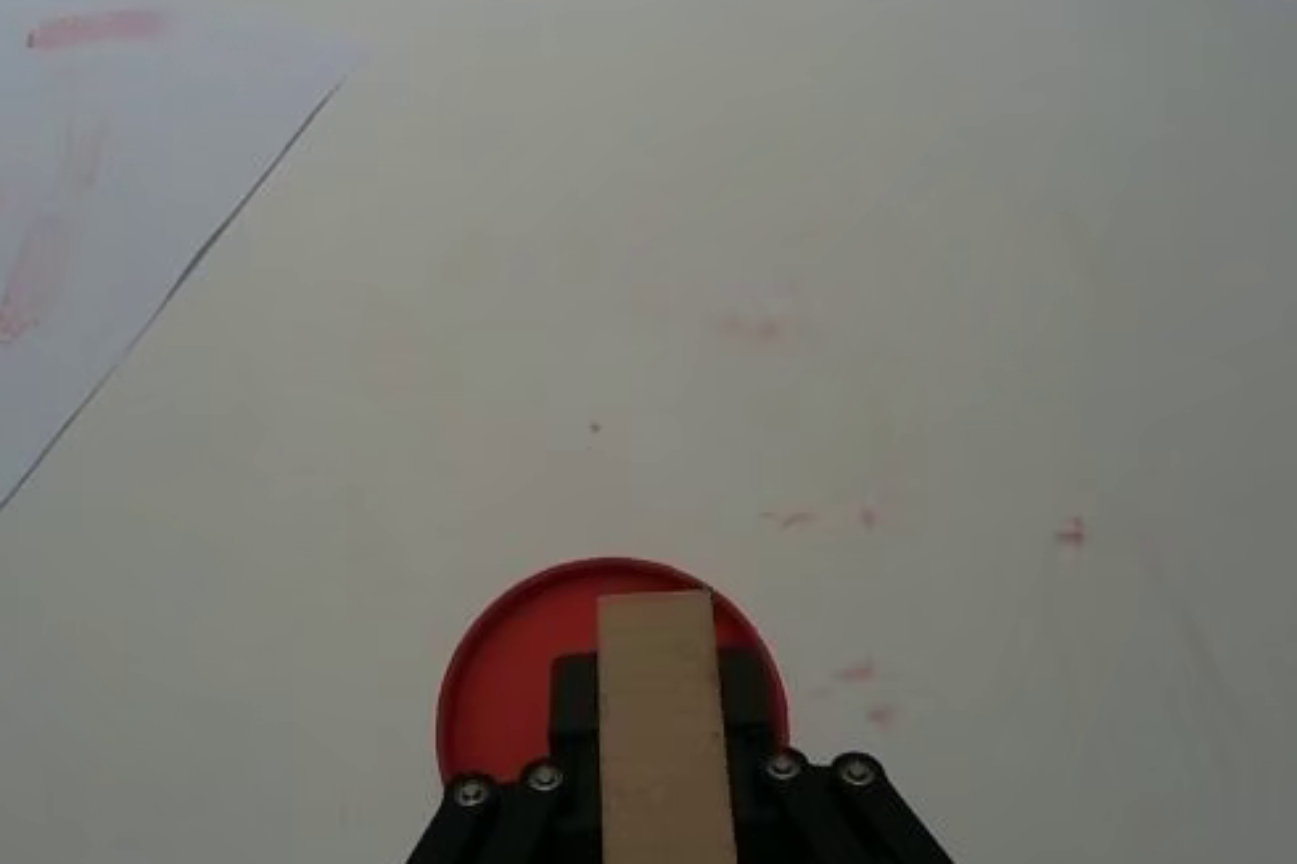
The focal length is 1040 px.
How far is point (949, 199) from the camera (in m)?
0.282
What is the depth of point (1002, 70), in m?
0.306
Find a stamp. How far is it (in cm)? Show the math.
Pixel: (661, 738)
Edges: (600, 747), (724, 742)
Span in the image = √((724 − 600)² + (747 − 742)²) = 124 px
Real span ≈ 1.7 cm
Depth = focal length × real span / span in the image = 1040 × 1.7 / 124 = 14.3 cm
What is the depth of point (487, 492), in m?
0.233
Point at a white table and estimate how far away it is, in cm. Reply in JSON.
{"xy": [976, 228], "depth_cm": 27.7}
